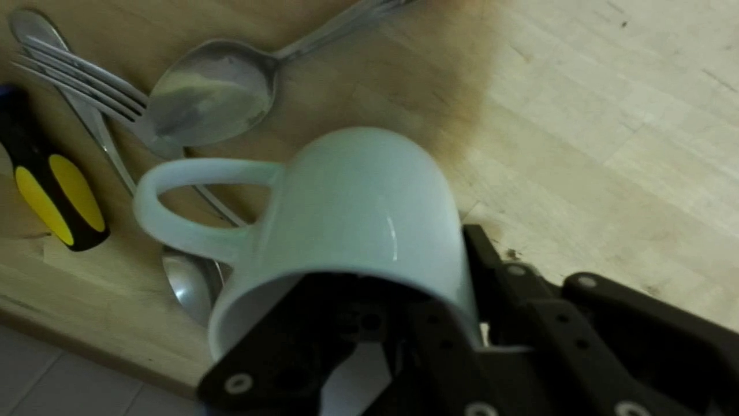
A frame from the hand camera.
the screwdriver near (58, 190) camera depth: 23.0 cm
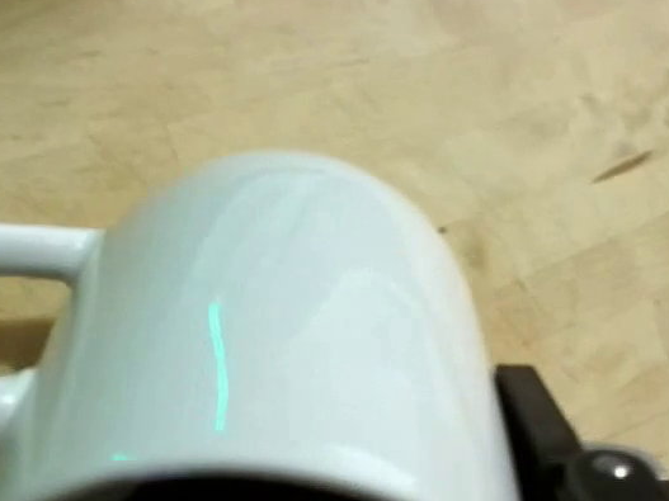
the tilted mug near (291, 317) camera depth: 13.4 cm
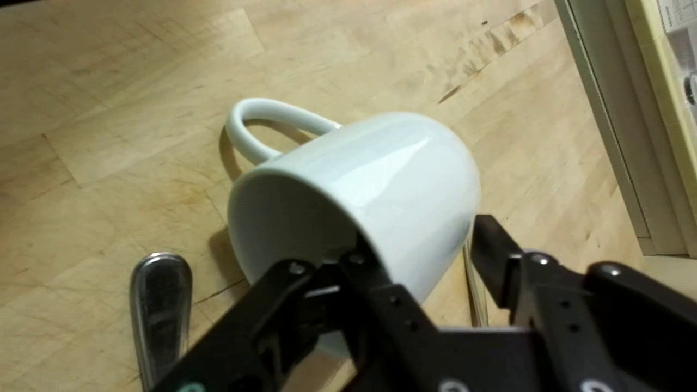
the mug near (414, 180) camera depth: 14.4 cm
